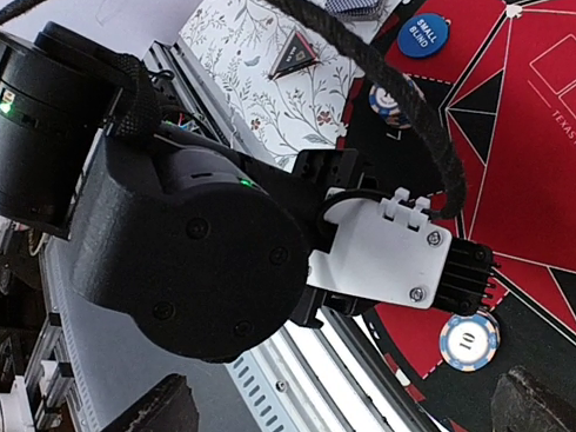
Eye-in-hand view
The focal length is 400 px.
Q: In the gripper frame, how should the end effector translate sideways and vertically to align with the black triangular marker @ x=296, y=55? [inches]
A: Left: 1.8in, up: 1.7in.
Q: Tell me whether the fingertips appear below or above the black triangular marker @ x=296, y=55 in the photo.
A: Below.
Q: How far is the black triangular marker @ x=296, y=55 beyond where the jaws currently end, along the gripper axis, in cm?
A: 37.5cm.
